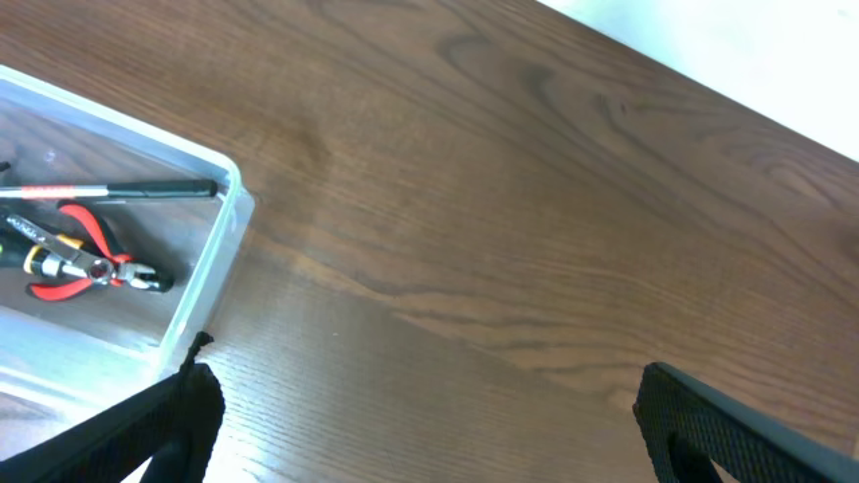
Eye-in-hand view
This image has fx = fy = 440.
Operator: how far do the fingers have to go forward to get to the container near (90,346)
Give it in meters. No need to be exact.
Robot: 0.22 meters from the fingertips.
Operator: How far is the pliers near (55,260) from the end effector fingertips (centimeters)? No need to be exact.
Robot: About 38 centimeters from the pliers near (55,260).
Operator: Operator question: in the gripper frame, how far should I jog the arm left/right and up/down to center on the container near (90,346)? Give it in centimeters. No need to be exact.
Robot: Shift 28 centimeters left and 16 centimeters down.
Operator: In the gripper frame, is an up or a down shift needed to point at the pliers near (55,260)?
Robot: It's down in the gripper's frame.
